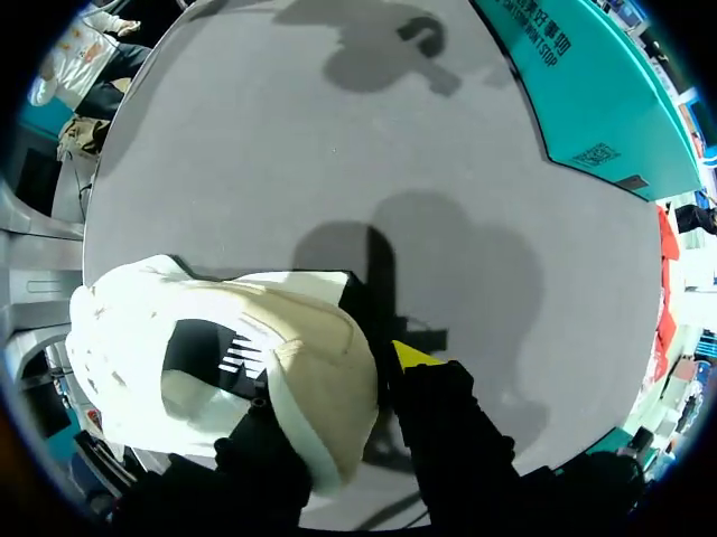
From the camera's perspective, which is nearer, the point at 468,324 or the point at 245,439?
the point at 245,439

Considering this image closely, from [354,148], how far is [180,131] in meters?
0.19

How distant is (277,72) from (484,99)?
7.77 inches

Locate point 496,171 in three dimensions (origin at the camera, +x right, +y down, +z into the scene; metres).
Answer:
(0.105, -0.068, 0.158)

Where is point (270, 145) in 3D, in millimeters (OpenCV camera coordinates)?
(-74, -88, 163)

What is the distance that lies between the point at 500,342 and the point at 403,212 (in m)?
0.12

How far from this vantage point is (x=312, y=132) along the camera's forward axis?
0.534 feet

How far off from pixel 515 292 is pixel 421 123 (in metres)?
0.15

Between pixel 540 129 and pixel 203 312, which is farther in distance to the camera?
pixel 540 129

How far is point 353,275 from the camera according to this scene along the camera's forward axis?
157 mm

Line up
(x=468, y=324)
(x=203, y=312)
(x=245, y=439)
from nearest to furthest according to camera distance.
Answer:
(x=245, y=439)
(x=203, y=312)
(x=468, y=324)

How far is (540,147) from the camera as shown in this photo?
159 mm

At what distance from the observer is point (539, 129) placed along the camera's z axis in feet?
0.52

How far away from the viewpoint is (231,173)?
0.16m

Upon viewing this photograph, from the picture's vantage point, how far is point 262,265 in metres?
0.16

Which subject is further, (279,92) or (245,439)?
(279,92)

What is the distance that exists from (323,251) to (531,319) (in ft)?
0.56

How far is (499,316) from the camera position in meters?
0.15

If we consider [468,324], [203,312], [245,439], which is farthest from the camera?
[468,324]

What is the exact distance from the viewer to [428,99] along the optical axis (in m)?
0.16

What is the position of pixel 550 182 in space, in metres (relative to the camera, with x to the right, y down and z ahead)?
(0.168, -0.067, 0.157)

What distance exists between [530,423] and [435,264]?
0.20m

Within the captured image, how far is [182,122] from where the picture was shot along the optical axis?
16.8 centimetres
